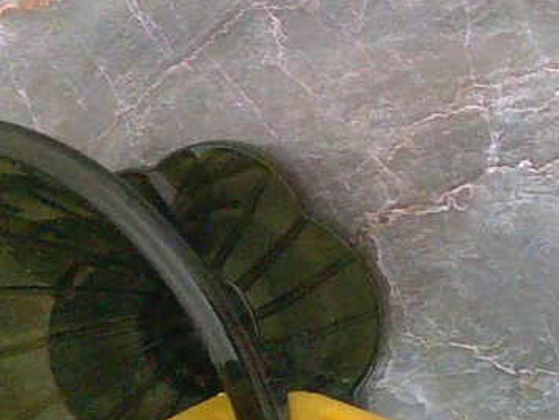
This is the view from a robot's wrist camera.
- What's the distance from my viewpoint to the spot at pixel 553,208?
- 0.143 metres.
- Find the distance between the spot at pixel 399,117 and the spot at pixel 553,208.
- Straight line: 0.042 metres.
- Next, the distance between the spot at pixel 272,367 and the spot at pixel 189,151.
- Looks like 0.061 metres.
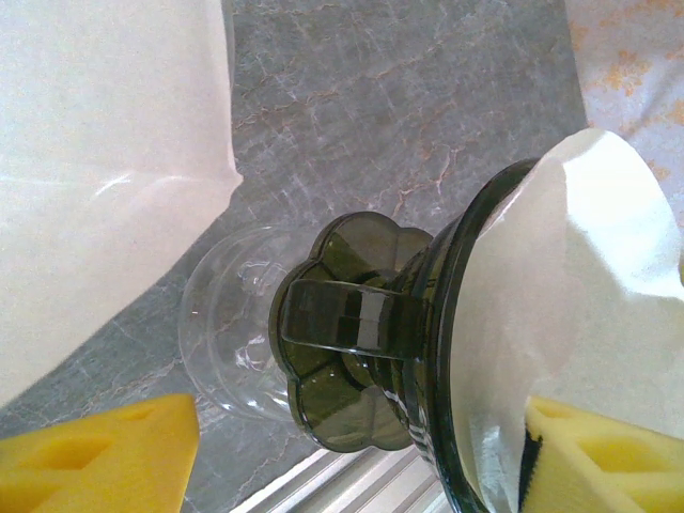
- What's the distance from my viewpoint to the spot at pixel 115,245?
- 0.202 metres.
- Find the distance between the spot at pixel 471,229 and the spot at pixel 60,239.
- Straight line: 0.183 metres.
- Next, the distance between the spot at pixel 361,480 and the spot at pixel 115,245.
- Looks like 0.219 metres.
